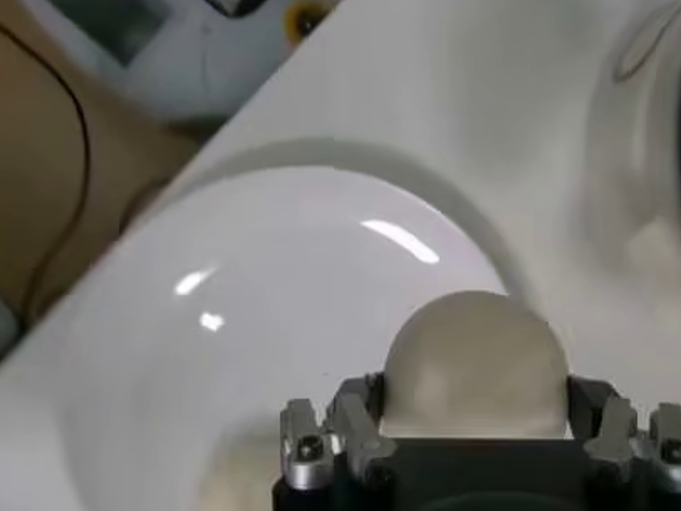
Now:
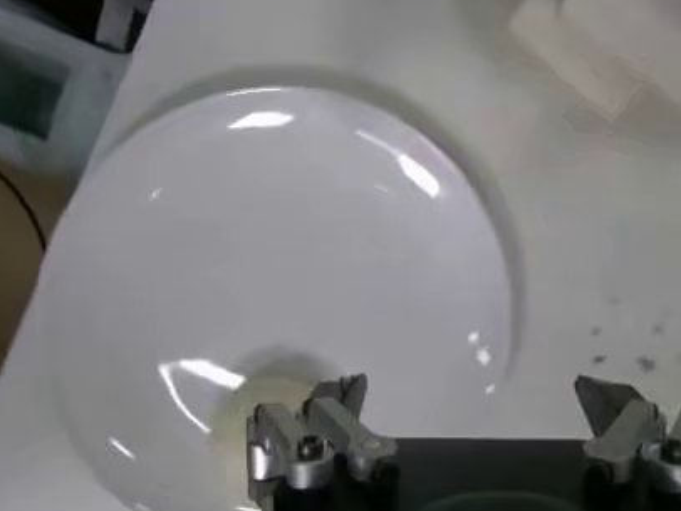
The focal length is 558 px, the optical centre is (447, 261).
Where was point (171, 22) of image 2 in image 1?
[306, 75]
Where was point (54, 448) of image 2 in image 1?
[39, 433]
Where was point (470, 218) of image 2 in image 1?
hidden
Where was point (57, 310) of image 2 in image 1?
[96, 311]
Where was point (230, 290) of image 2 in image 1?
[262, 345]
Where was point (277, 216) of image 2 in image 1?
[332, 293]
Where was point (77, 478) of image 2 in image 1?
[49, 469]
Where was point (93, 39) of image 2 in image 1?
out of view
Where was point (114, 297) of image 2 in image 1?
[153, 315]
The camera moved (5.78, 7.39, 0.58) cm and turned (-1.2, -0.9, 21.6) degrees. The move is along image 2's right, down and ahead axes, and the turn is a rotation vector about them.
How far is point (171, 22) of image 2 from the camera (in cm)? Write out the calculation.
Same point in image 1: (306, 75)
Lens distortion: small
With the camera's turn undone = (306, 75) rotated by (1.2, 0.9, -21.6) degrees = (254, 127)
Parallax in y = 127 - 22 = 105 px
Pixels from centre = 127 - 261 = -134 px
Depth = (focal length * move down - pixels from centre * move ahead) / parallax = (558 * 7.39 - (-134) * 0.58) / 105 = (4123.62 - (-77.72)) / 105 = 4201.34 / 105 = 40.0 cm
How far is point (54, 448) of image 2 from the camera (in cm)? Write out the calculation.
Same point in image 1: (39, 433)
Lens distortion: small
With the camera's turn undone = (39, 433) rotated by (1.2, 0.9, -21.6) degrees = (143, 552)
Parallax in y = 552 - 448 = 104 px
Pixels from centre = 552 - 261 = 291 px
Depth = (focal length * move down - pixels from centre * move ahead) / parallax = (558 * 7.39 - 291 * 0.58) / 104 = (4123.62 - 168.78) / 104 = 3954.84 / 104 = 38.0 cm
